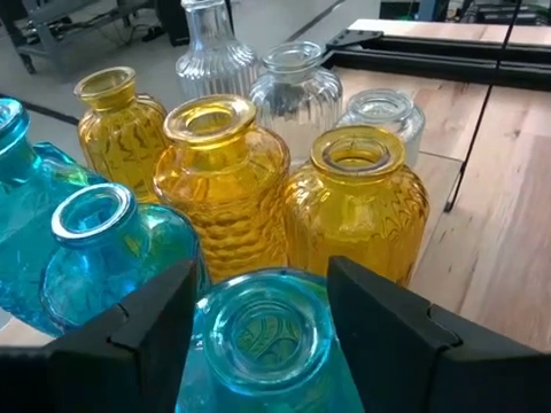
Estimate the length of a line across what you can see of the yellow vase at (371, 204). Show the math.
Physical size ~ 5.9 cm
Edges: (284, 193), (427, 211)
Size in the image = sqrt((427 - 284)**2 + (211 - 193)**2) = 144 px
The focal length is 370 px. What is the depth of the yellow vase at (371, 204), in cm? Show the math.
Distance from the camera = focal length * physical size / size in the image = 370 * 5.9 / 144 = 15.2 cm
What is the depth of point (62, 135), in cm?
235.3
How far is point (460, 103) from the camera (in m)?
0.404
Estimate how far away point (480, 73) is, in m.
0.421
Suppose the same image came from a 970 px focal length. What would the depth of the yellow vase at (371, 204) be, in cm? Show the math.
Distance from the camera = focal length * physical size / size in the image = 970 * 5.9 / 144 = 39.7 cm
